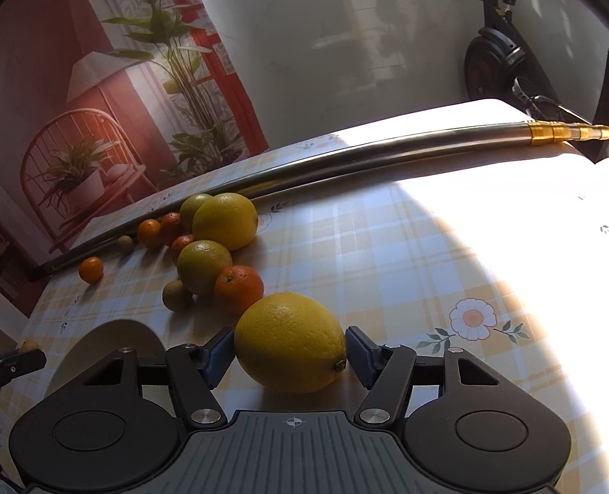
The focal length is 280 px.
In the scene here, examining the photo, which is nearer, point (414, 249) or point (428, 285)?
point (428, 285)

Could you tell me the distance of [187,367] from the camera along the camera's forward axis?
0.077m

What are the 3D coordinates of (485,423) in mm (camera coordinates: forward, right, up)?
(46, 42, -39)

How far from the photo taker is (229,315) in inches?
8.61

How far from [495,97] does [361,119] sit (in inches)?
26.49

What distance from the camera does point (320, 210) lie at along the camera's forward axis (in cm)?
27.8

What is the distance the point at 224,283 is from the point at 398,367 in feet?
0.497

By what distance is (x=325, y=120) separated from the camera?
1301 millimetres

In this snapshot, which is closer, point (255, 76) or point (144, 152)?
point (144, 152)

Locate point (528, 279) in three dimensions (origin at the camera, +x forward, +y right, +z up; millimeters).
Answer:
(154, 156, -19)

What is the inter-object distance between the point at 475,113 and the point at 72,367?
2.009ft

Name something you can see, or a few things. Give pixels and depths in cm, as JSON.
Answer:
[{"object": "big yellow lemon", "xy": [291, 338], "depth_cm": 11.5}, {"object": "plate", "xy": [112, 335], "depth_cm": 21.6}]

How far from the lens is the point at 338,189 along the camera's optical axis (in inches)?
11.55

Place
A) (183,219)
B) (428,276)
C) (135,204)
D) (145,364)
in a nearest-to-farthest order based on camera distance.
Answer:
(145,364), (428,276), (183,219), (135,204)

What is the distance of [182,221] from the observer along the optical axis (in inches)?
11.56

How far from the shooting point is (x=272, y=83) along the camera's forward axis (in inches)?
45.71

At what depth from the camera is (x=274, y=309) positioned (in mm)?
124

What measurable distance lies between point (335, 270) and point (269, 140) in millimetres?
1243
